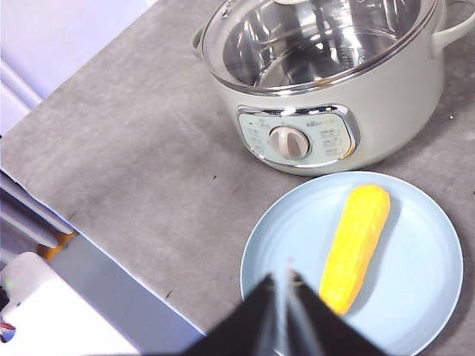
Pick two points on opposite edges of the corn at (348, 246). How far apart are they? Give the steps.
Real size: about 3.6 cm
Edge pixels: (333, 240), (371, 255)
Size in the image = sqrt((371 - 333)^2 + (255 - 240)^2) = 41 px
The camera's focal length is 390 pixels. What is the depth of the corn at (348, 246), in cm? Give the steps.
Distance from the camera = focal length * real size / size in the image = 390 * 3.6 / 41 = 34.2 cm
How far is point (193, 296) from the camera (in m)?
0.408
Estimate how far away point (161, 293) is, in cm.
42.2
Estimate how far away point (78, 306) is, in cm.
45.0
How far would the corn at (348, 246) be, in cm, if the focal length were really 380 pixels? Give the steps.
Distance from the camera = focal length * real size / size in the image = 380 * 3.6 / 41 = 33.4 cm
